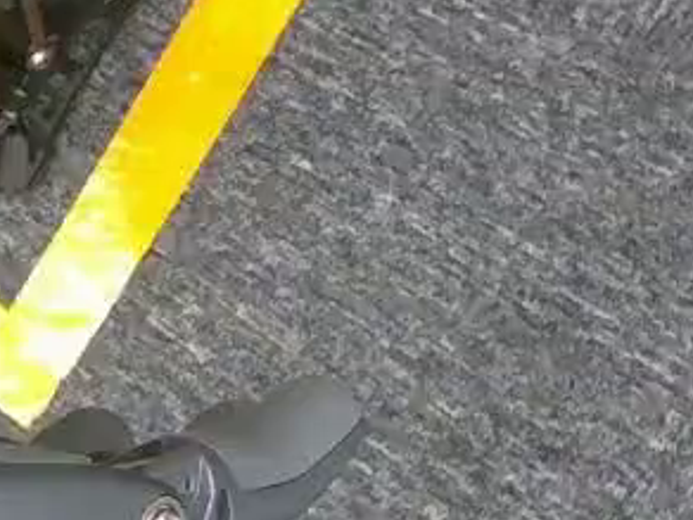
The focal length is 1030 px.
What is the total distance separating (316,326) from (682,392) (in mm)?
205

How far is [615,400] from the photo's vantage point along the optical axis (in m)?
0.650

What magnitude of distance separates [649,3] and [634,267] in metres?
0.151

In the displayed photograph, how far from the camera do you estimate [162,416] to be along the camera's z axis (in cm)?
69.1

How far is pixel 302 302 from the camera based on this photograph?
2.209 ft

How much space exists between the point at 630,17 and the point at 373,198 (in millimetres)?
178

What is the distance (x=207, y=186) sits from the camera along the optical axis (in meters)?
0.678

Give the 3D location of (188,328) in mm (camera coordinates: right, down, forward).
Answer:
(-105, 46, 684)

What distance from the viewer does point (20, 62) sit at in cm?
65.1

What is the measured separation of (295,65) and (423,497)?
27.7 cm

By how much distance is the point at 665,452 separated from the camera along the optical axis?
64.8 cm

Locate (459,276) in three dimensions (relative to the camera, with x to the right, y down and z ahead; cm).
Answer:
(6.3, 0.9, 65.9)

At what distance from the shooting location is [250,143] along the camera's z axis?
67.3 centimetres

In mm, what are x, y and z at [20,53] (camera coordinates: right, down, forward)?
(-213, -136, 647)

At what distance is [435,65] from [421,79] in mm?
12

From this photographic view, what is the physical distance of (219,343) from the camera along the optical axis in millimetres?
682

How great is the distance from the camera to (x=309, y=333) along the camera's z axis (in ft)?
2.210

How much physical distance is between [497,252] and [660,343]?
0.099 meters
